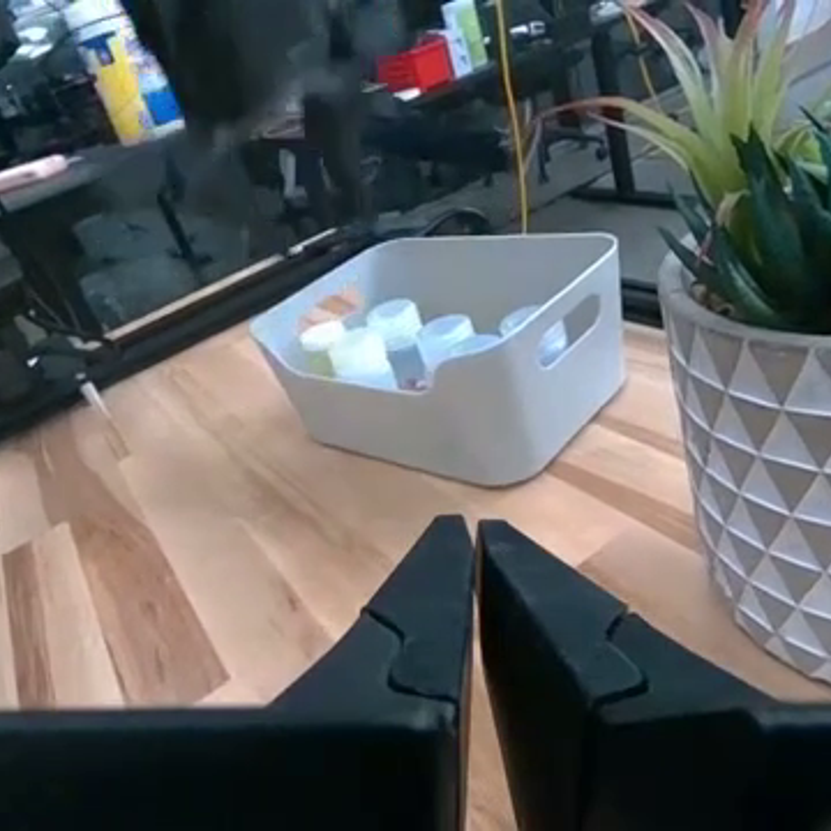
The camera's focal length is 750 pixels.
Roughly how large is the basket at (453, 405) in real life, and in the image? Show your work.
True span ≈ 20.2 cm
Edge pixels: (269, 365), (622, 357)
Span in the image = √((622 - 269)² + (365 - 357)²) = 353 px
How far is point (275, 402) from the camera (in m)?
0.56
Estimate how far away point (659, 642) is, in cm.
6.7
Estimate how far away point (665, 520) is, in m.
0.33
